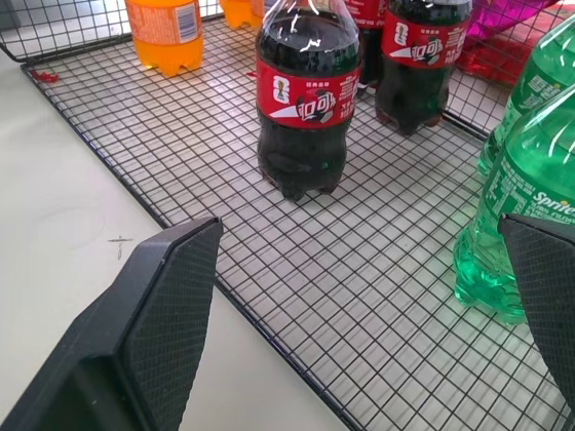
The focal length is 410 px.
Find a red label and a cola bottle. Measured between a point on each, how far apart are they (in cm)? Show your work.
Red label: pixel (295, 102), depth ≈ 22.6 cm
Cola bottle: pixel (306, 40), depth ≈ 21.1 cm
Difference across the image ≈ 2.9 cm
Depth difference = 22.6 − 21.1 = 1.5 cm
Distance = √(difference across the image² + depth difference²) = √(2.9² + 1.5²) = 3.3 cm
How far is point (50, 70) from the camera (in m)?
0.371
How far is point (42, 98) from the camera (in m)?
0.341
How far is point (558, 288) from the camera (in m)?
0.077
